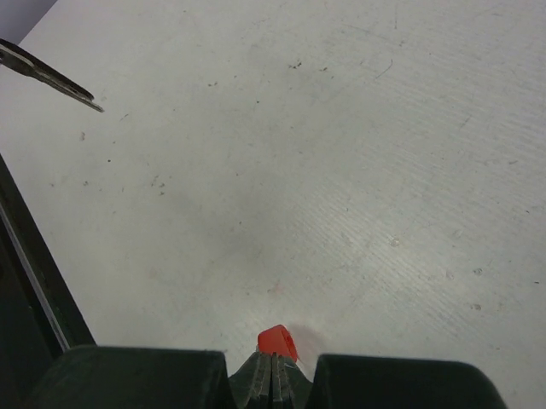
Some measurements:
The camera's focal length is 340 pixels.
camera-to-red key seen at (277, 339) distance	170mm.
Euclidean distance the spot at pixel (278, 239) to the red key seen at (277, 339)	60mm.
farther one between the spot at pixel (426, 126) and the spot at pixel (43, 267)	The spot at pixel (43, 267).
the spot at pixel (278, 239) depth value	206mm.
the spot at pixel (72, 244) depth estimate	287mm.
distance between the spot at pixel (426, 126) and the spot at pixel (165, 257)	190mm.
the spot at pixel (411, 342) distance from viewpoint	156mm.
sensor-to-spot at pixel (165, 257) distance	238mm.
